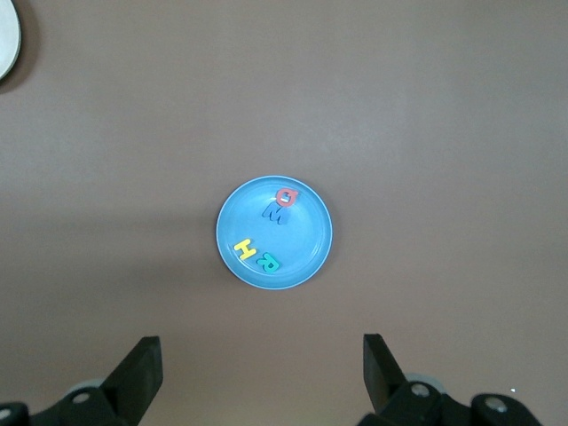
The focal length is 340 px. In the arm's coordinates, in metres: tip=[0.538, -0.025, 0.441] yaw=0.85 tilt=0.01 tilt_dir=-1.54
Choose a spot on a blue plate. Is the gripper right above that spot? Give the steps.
Blue plate: at (275, 231)
Going straight down, the gripper lands at: (279, 217)
Error right in the image ≈ -0.007 m
Error up in the image ≈ -0.025 m
Image right, in the arm's axes = (cos(yaw), sin(yaw)) = (cos(0.85), sin(0.85)) = (0.660, 0.751)
Image up, in the arm's axes = (-sin(yaw), cos(yaw)) = (-0.751, 0.660)
Move = error right × image right + error up × image up = -0.007 × (0.660, 0.751) + (-0.025) × (-0.751, 0.660) = (0.014, -0.022) m
Target = tip + move = (0.538, -0.025) + (0.014, -0.022) = (0.552, -0.047) m
Distance to move = √(0.014² + (-0.022)²) = 0.026 m
Lined up (within 0.02 m)? 0.026 ≥ 0.02, so no
